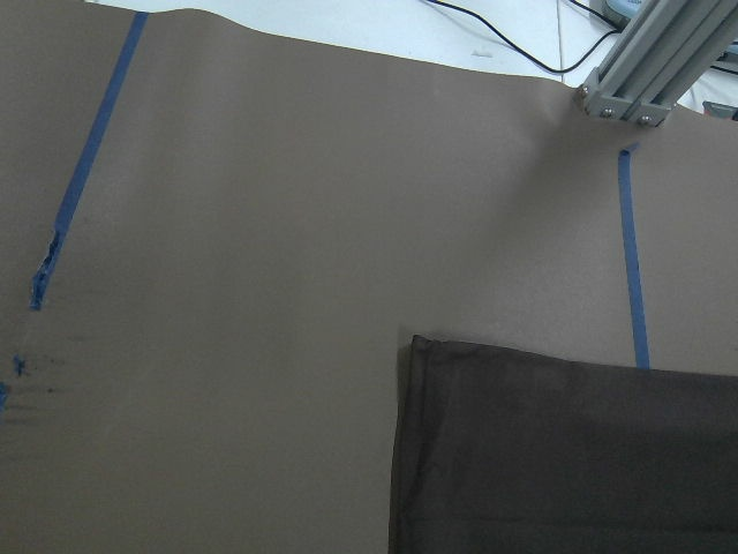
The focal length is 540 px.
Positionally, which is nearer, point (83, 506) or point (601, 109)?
point (83, 506)

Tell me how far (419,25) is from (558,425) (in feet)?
1.527

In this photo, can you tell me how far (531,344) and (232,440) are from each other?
0.667ft

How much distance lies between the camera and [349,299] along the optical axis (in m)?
0.360

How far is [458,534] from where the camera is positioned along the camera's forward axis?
0.311 m

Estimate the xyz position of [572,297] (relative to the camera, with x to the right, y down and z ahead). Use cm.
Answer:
(14.5, 1.2, 38.3)

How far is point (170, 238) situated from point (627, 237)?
1.098ft

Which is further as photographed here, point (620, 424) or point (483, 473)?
point (620, 424)

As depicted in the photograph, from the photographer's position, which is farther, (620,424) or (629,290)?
(629,290)

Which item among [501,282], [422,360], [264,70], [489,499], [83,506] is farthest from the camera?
[264,70]

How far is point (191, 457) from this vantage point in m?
0.308

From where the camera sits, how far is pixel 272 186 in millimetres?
385

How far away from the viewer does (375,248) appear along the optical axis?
1.237ft

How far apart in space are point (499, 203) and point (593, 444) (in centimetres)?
18.0

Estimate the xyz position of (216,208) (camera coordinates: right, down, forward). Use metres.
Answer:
(-0.106, -0.050, 0.372)

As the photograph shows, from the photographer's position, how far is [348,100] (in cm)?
42.4

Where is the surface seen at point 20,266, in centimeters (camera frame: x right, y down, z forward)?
(-22.1, -0.9, 33.8)

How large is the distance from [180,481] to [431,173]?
27.0 centimetres

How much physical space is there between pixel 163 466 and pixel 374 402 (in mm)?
127

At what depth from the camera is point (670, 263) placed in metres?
0.405

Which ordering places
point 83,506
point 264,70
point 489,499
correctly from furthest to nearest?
point 264,70
point 489,499
point 83,506

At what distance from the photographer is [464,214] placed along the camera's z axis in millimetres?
398

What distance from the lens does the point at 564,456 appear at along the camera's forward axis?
338mm
